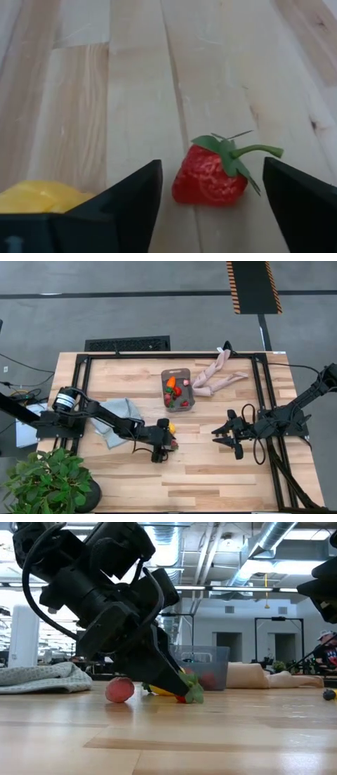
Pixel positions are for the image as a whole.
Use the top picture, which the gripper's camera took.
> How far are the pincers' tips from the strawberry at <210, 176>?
1.4 cm
